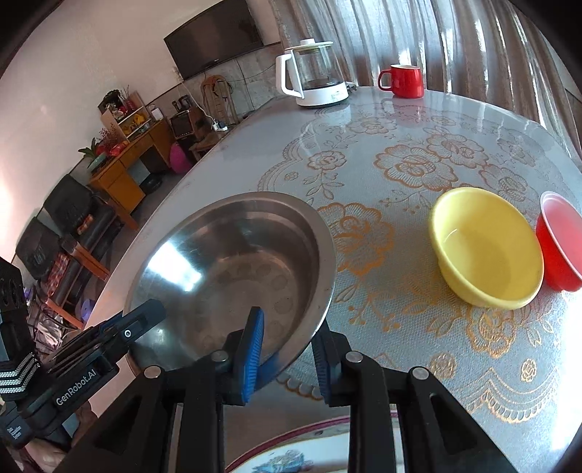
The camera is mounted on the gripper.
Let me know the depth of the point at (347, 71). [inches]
46.8 in, roughly.
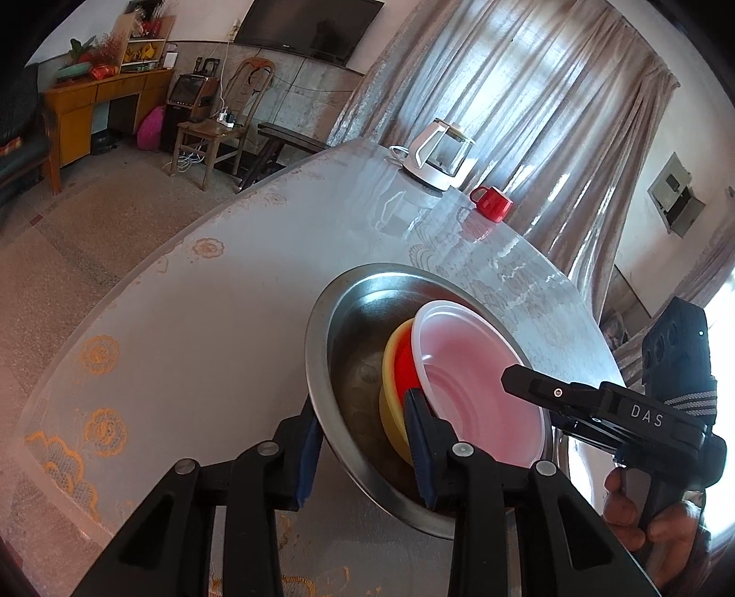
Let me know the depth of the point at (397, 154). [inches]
27.7 in, roughly.
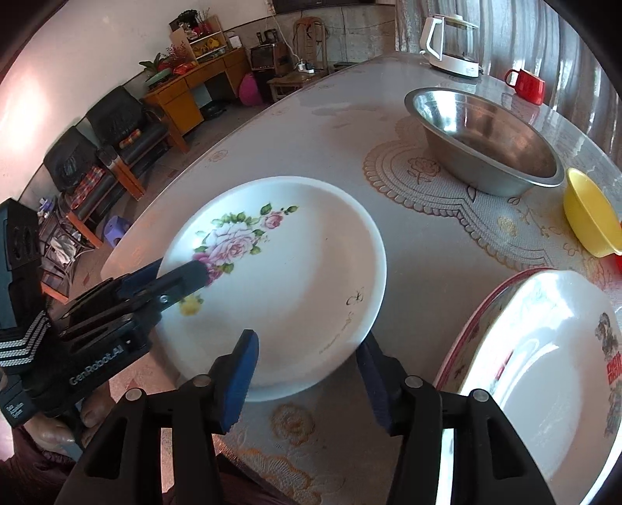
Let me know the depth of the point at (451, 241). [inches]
6.1 in, roughly.
